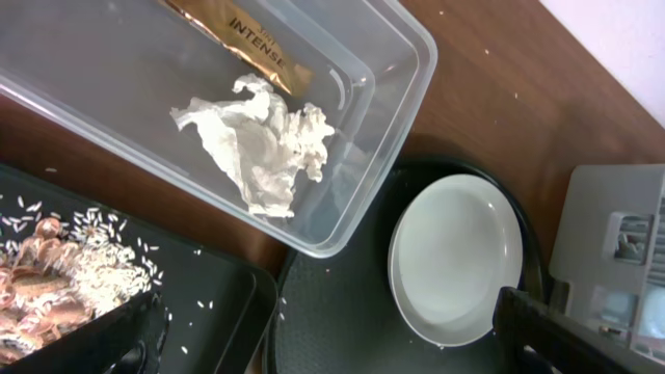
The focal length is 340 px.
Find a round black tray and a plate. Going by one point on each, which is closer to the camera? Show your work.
Round black tray: pixel (340, 332), depth ≈ 33.1 cm
Plate: pixel (455, 244), depth ≈ 38.8 cm
Compare the depths: 33.1 < 38.8
Closer to the camera: round black tray
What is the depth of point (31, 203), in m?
0.232
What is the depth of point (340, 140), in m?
0.329
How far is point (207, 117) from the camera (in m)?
0.251
